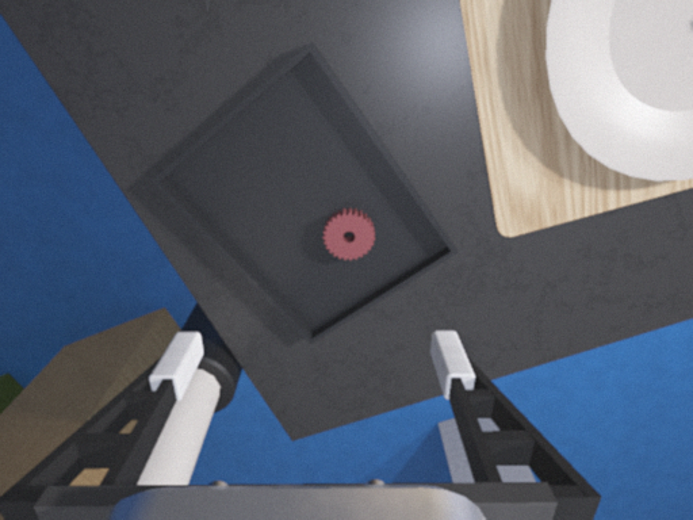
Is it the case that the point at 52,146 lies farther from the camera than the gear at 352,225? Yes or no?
Yes.
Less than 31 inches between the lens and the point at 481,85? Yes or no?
Yes.
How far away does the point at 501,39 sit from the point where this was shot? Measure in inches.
Around 13.5 inches.
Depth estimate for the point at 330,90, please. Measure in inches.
Around 14.0 inches.
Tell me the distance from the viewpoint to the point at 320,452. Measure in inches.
Around 62.1 inches.
